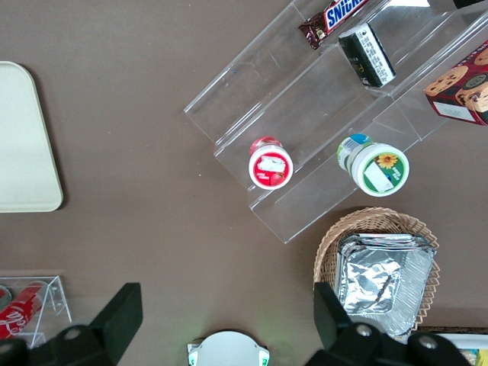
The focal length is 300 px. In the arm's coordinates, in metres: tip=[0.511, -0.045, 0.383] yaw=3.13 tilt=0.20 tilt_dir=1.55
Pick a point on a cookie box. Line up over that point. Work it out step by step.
Cookie box: at (456, 95)
Where the gripper would land: (241, 151)
Error right in the picture ≈ 0.227 m
Error up in the picture ≈ 0.083 m
Picture right, in the arm's axes = (cos(yaw), sin(yaw)) = (cos(3.13), sin(3.13)) = (-1.000, 0.012)
Picture up, in the arm's axes = (-sin(yaw), cos(yaw)) = (-0.012, -1.000)
Move = error right × picture right + error up × picture up = 0.227 × (-1.000, 0.012) + 0.083 × (-0.012, -1.000) = (-0.228, -0.080) m
Target = tip + move = (0.511, -0.045) + (-0.228, -0.080) = (0.283, -0.125) m
Distance to move = √((-0.228)² + (-0.080)²) = 0.242 m
Lined up already (within 0.02 m)? 0.242 ≥ 0.02, so no
